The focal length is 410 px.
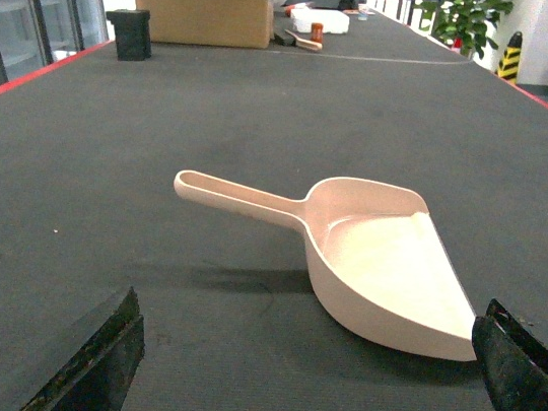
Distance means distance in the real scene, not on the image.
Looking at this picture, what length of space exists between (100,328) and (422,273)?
0.377 metres

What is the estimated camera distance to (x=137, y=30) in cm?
116.6

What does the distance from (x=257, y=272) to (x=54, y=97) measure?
0.782 metres

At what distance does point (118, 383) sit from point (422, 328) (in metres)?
0.272

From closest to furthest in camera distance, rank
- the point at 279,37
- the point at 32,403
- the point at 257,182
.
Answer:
1. the point at 32,403
2. the point at 257,182
3. the point at 279,37

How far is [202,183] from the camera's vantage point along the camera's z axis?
375 mm

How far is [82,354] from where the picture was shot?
76 millimetres

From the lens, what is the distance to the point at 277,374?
31.0cm

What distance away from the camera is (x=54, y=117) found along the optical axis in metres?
0.823

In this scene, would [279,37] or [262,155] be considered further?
[279,37]

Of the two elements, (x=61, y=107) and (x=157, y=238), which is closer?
(x=157, y=238)

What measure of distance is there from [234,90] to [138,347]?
984 mm

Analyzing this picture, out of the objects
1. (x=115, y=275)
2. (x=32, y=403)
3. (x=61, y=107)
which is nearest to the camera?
(x=32, y=403)

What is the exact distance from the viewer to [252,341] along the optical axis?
1.107ft

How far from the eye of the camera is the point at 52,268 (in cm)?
40.9

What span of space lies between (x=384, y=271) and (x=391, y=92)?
2.386 feet

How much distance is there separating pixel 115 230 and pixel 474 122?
2.386ft

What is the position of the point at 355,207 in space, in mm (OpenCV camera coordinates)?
(100, 2, 496)

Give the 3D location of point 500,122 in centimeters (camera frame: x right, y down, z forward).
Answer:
(47.2, -17.4, 83.3)

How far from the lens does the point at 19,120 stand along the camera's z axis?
79.9 centimetres

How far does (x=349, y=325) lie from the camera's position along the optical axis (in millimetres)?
339

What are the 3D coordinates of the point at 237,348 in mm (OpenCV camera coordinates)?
(-29, 116, 330)

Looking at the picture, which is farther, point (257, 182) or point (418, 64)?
point (418, 64)
